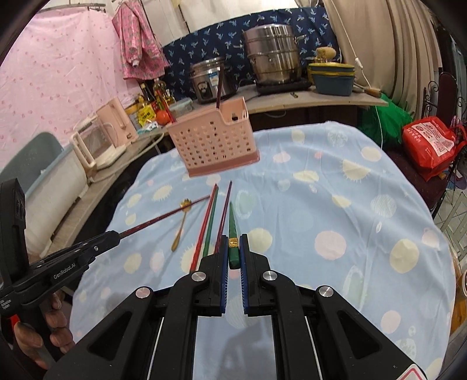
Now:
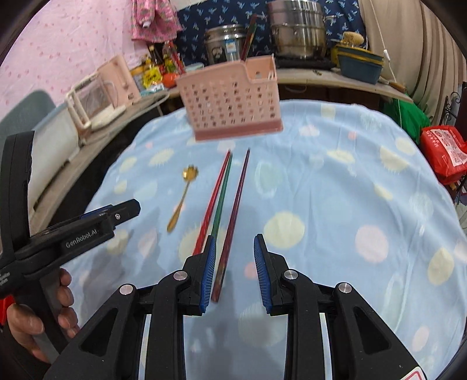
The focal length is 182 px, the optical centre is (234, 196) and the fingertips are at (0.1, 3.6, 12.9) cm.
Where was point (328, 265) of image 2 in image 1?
[291, 264]
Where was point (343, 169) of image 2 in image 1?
[306, 187]
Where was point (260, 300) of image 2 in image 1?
[242, 301]
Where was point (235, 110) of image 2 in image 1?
[217, 149]
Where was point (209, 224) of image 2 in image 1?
[202, 242]
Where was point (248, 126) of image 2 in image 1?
[230, 161]
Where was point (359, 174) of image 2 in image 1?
[319, 190]
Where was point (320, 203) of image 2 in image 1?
[286, 218]
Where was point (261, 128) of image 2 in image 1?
[241, 161]
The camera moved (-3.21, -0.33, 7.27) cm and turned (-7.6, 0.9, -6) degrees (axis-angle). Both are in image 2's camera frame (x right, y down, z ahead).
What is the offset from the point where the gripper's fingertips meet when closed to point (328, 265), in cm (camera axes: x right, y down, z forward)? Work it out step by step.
In image 1: (291, 264)
Lens distortion: too large to triangulate
Estimated depth ≈ 15.6 cm
Right of the camera ≈ 9.5 cm
Down from the camera ≈ 6.9 cm
From the fingertips = (right, down, depth) − fingertips = (9.5, 6.9, 15.6) − (0.1, 3.6, 12.9) = (9.4, 3.3, 2.7) cm
Between the fingers? no
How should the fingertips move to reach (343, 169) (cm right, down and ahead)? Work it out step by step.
In image 1: (306, 187)
Lens distortion: too large to triangulate
Estimated depth ≈ 22.0 cm
Right of the camera ≈ 15.3 cm
Down from the camera ≈ -3.8 cm
From the fingertips = (right, down, depth) − fingertips = (15.3, -3.8, 22.0) − (0.1, 3.6, 12.9) = (15.2, -7.4, 9.1) cm
Between the fingers? no
